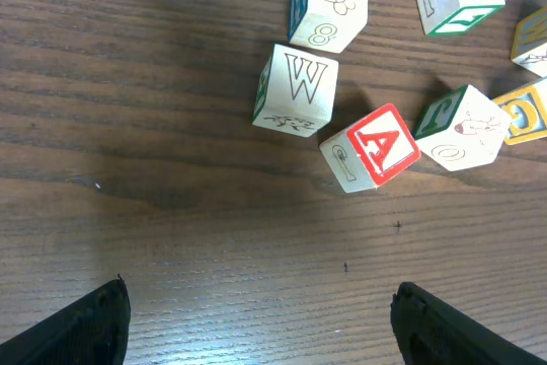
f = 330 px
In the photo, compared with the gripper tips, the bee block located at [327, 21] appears higher.
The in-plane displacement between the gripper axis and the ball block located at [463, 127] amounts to 4.0 inches to the right and 1.0 inches up.
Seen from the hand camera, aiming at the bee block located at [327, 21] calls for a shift up.
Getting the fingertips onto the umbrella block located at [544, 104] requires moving 6.1 inches to the right, 1.3 inches up and 4.2 inches forward.
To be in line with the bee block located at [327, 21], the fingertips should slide 1.3 inches to the right.
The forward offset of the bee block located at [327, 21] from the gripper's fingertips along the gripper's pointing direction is 4.0 inches.
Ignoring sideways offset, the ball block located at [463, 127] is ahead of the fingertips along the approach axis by 3.4 inches.
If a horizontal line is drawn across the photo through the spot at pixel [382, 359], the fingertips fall above it.
